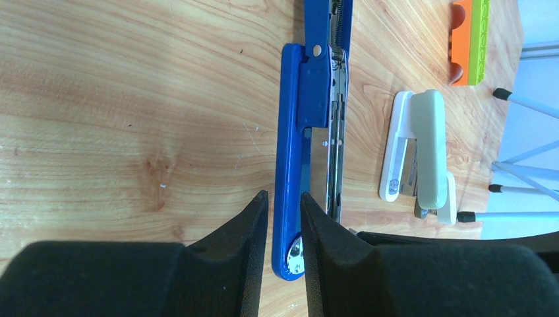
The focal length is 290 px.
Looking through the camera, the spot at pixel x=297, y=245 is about 18.7 centimetres away.
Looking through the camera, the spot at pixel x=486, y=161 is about 60.1 centimetres away.
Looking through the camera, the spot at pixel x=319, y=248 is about 7.7 centimetres away.
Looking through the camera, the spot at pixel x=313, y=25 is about 15.4 centimetres away.
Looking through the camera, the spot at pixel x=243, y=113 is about 15.4 centimetres away.
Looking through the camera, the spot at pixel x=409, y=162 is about 25.9 centimetres away.
